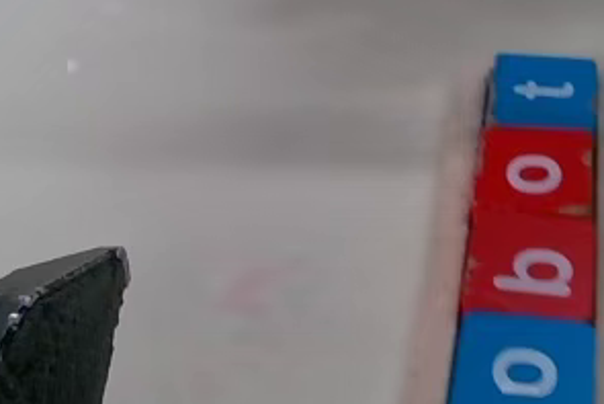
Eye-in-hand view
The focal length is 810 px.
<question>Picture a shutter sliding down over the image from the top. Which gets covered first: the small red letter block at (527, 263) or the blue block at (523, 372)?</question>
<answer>The small red letter block.</answer>
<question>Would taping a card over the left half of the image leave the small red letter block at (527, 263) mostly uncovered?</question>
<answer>Yes.</answer>
